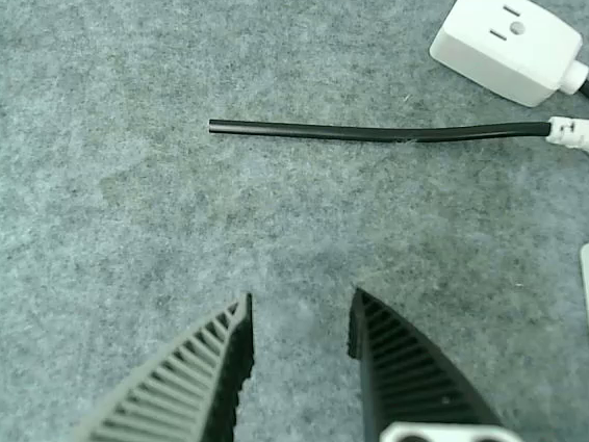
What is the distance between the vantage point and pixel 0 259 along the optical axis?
0.147 m

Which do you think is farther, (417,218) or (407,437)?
(417,218)

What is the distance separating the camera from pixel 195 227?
0.481ft

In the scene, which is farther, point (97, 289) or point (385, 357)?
point (97, 289)

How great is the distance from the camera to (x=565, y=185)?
0.147 m

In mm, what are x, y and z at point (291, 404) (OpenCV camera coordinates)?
(-1, 53, 137)

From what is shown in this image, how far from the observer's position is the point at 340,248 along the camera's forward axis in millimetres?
144

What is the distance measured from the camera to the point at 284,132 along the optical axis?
14.9 centimetres

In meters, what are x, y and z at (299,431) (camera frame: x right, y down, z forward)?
(0.001, 0.060, 0.136)

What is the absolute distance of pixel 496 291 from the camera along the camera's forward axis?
0.472 feet

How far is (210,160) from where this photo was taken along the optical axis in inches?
5.92

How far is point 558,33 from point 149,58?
12.7cm

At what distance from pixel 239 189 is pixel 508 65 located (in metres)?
0.089

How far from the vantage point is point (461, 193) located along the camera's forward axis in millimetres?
148

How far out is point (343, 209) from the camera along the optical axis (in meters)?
0.145

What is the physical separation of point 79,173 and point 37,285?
0.037 meters

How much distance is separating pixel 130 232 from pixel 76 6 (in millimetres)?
81

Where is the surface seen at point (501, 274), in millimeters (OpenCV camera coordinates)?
(63, 16, 144)

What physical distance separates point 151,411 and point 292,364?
0.208 feet

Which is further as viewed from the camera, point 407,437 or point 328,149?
point 328,149

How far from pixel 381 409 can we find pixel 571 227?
0.319 ft
